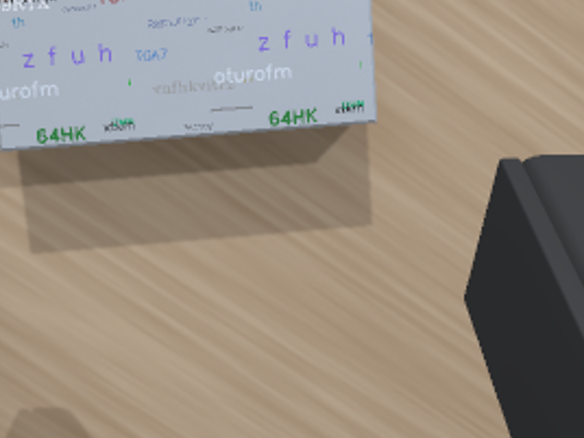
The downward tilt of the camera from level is 77 deg.
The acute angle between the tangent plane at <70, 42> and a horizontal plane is 0 deg.
